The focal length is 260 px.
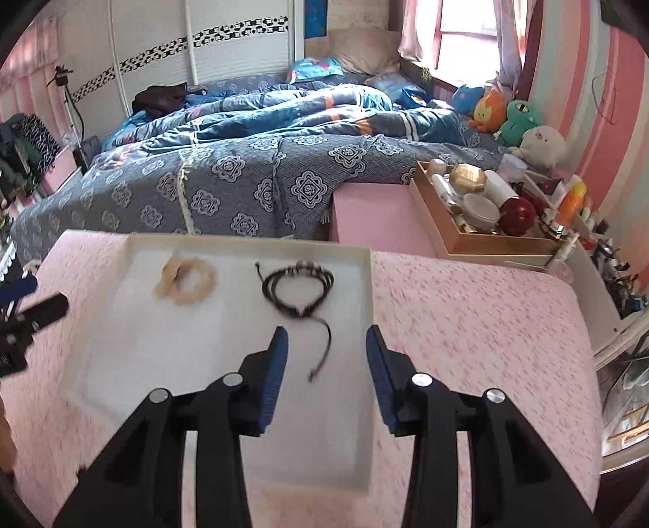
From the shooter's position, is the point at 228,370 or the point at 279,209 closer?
the point at 228,370

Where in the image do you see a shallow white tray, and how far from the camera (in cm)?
[368,291], 25.0 cm

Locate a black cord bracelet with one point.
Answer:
(298, 289)

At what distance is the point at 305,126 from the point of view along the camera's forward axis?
3.161 ft

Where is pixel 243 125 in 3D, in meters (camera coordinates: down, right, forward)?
(-0.622, -0.363, 0.984)

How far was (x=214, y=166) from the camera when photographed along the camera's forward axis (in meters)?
0.530

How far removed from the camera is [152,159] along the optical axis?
594 mm

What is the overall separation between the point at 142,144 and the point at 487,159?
63.45 inches

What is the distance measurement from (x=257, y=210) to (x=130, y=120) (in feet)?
6.442

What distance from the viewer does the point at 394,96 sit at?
136.0cm

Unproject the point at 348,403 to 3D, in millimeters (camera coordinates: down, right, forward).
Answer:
(121, 21, 198)

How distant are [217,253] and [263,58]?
2341mm

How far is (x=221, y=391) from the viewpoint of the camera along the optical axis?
69 mm

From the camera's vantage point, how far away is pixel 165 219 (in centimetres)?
60.5

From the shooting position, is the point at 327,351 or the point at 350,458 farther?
the point at 327,351

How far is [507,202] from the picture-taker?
35.0 cm

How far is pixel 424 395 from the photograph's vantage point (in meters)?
0.068

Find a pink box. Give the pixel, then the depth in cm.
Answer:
(378, 216), 49.2 cm

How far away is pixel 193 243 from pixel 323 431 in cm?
25.0

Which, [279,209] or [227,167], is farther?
[279,209]

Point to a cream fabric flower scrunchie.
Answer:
(187,278)
